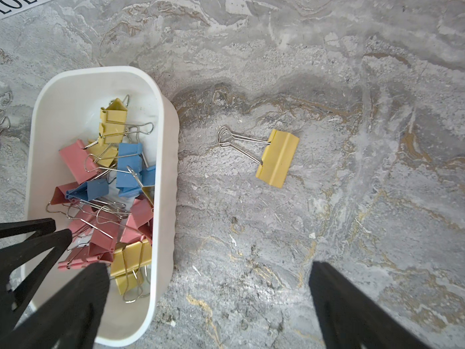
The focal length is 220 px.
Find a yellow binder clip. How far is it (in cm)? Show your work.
Pixel: (275, 161)
Edge pixels: (217, 135), (291, 163)
Apparent size = √((291 - 217)² + (163 - 135)²) = 79 px
Actual size ≈ 8.5 cm
Distance from the camera = focal length · actual size / apparent size = 220 · 8.5 / 79 = 23.7 cm
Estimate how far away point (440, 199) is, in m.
0.199
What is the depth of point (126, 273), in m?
0.244
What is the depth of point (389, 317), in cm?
6.4
